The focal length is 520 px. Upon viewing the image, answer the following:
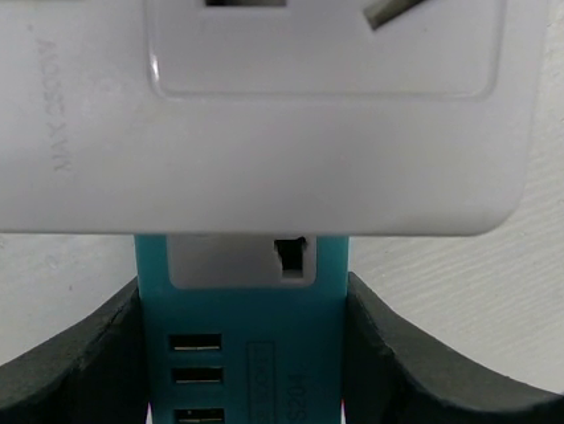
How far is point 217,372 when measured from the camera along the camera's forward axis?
0.123 meters

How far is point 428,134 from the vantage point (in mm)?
76

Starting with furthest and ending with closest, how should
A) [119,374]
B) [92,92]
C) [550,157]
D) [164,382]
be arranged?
[550,157] > [164,382] > [119,374] > [92,92]

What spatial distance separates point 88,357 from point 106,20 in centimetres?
5.5

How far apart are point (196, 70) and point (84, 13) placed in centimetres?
1.7

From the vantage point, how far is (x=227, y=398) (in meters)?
0.125

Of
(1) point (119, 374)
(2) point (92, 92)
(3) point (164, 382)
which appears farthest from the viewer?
(3) point (164, 382)

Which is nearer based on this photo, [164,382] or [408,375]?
[408,375]

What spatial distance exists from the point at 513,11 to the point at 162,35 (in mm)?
49

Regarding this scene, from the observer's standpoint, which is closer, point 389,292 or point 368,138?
point 368,138

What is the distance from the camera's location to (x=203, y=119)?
7.4 cm

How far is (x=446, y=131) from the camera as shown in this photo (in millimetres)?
76

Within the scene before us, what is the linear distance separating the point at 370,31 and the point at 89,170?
0.045 meters

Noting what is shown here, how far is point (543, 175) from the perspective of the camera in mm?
173

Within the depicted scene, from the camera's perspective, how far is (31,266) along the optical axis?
0.531ft

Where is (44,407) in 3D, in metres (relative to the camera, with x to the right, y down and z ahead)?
(-0.031, 0.025, 0.068)

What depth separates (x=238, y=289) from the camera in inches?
4.64

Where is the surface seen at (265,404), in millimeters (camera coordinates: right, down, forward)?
(-4, 46, 126)

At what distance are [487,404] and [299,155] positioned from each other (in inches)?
1.60

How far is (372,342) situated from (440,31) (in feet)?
0.190

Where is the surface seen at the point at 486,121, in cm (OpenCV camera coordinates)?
(3.0, -1.3, 7.5)

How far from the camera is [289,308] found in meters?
0.120

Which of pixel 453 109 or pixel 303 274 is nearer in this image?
pixel 453 109
